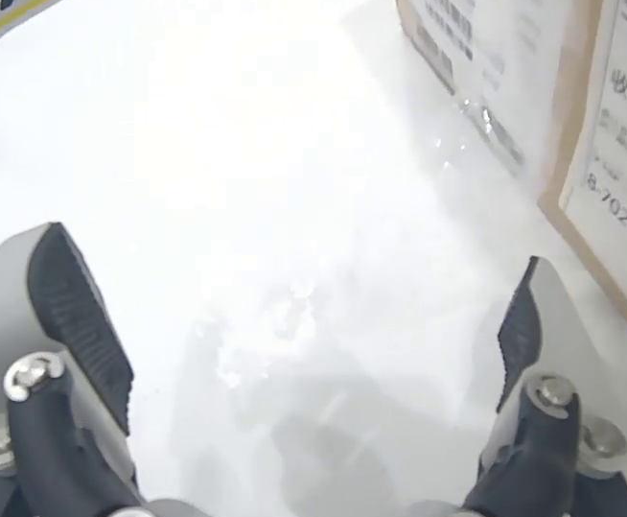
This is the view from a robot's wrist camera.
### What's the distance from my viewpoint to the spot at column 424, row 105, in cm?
20.3

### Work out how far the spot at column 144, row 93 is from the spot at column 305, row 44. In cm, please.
10.7

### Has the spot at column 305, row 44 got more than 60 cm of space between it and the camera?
no

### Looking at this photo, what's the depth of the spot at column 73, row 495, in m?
0.065

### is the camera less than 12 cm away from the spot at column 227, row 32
no

